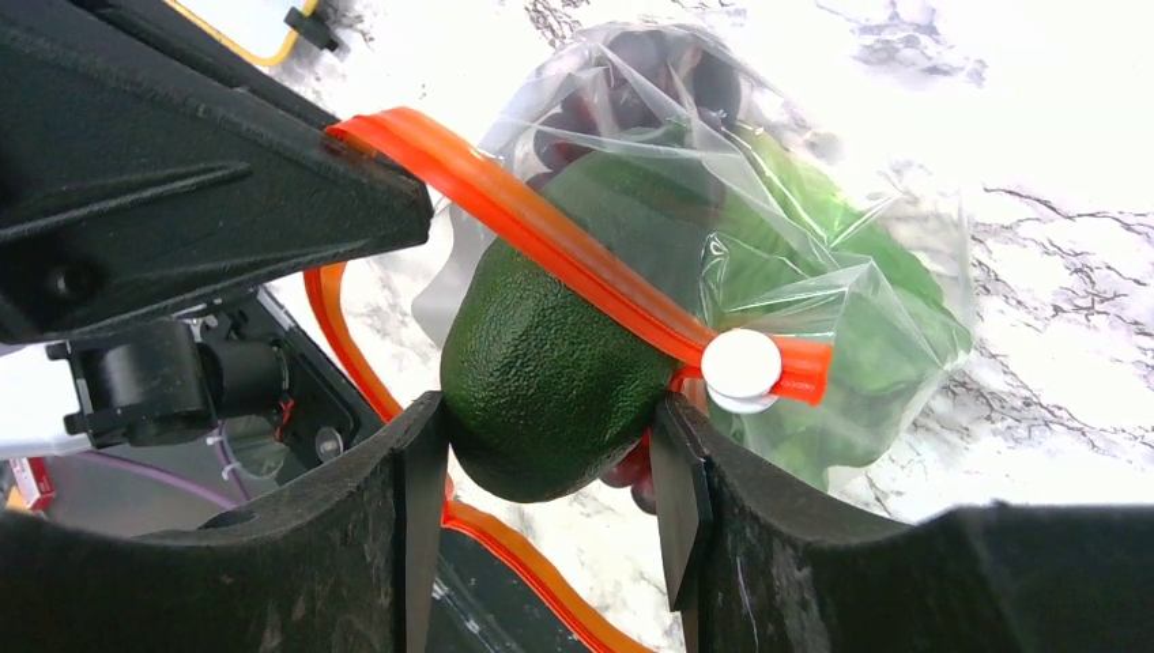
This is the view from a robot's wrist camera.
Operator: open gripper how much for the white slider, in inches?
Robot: 0.6 inches.
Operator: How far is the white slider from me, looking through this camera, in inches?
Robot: 4.8 inches.
